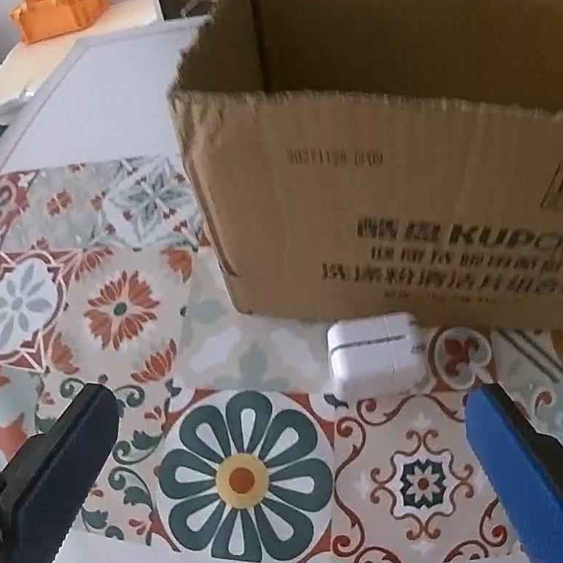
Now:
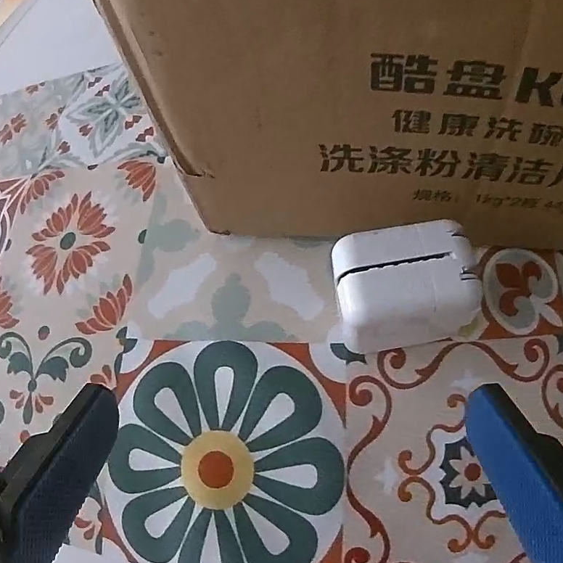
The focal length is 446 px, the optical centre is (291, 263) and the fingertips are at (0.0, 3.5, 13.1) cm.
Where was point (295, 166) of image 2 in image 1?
[305, 274]
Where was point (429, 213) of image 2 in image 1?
[394, 305]
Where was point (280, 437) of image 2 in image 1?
[287, 458]
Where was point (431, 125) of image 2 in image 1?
[394, 255]
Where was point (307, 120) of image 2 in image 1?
[316, 250]
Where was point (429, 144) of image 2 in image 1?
[393, 265]
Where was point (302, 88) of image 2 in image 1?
[315, 233]
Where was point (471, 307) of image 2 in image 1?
[420, 372]
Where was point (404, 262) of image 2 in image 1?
[374, 342]
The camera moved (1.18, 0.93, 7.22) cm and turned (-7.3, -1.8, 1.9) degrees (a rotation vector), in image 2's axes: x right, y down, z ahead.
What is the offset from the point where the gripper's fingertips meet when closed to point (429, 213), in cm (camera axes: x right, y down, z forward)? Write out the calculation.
In image 1: (394, 305)
Lens distortion: too large to triangulate
Depth ≈ 15.4 cm
Right of the camera ≈ 4.9 cm
Down from the camera ≈ -1.8 cm
From the fingertips = (right, down, depth) - fingertips = (4.9, -1.8, 15.4) - (0.0, 3.5, 13.1) = (4.9, -5.3, 2.3) cm
Between the fingers? no
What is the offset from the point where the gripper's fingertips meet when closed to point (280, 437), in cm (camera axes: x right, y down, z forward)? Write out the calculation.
In image 1: (287, 458)
Lens distortion: too large to triangulate
Depth ≈ 15.0 cm
Right of the camera ≈ -0.4 cm
Down from the camera ≈ 6.2 cm
From the fingertips = (right, down, depth) - fingertips = (-0.4, 6.2, 15.0) - (0.0, 3.5, 13.1) = (-0.4, 2.7, 1.9) cm
Between the fingers? no
